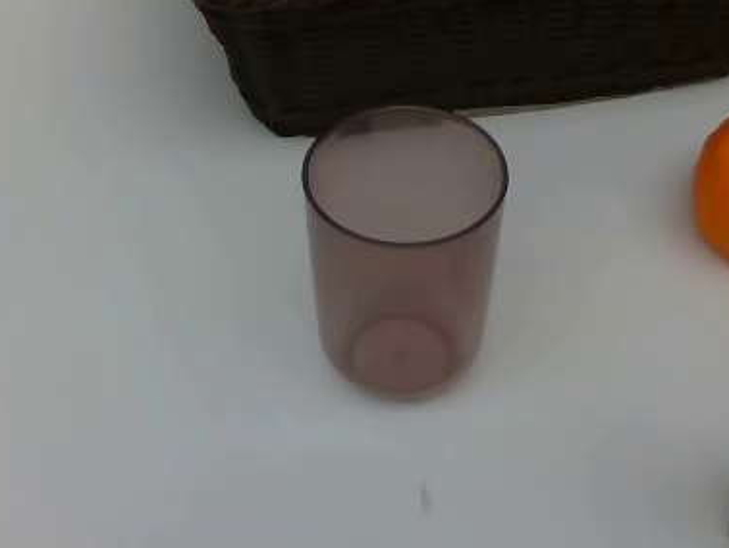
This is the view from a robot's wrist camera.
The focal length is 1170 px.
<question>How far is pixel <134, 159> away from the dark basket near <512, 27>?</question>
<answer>That's roughly 0.183 meters.</answer>
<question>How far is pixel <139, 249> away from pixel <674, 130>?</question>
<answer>That's roughly 0.254 meters.</answer>
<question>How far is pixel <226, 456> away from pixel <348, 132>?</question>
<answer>That's roughly 0.131 meters.</answer>
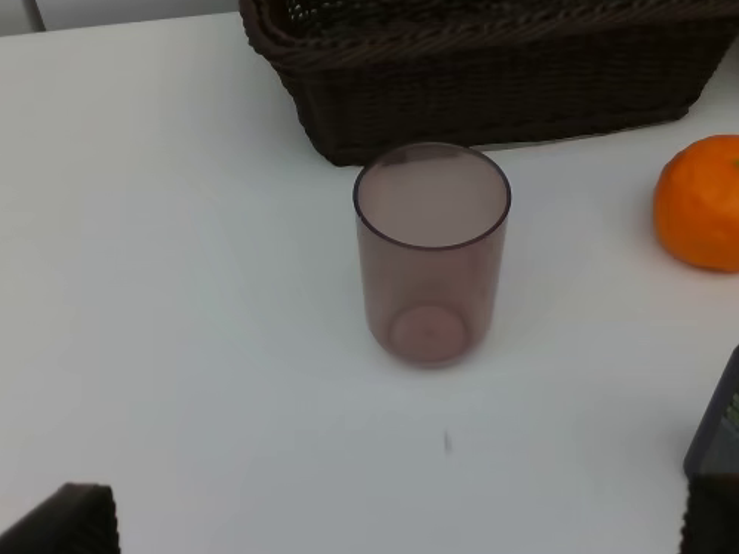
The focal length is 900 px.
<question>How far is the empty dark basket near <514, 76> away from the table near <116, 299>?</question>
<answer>That's roughly 0.253 meters.</answer>
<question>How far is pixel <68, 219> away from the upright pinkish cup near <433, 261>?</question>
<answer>That's roughly 0.258 meters.</answer>
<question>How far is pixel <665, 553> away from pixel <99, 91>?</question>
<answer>That's roughly 0.453 meters.</answer>
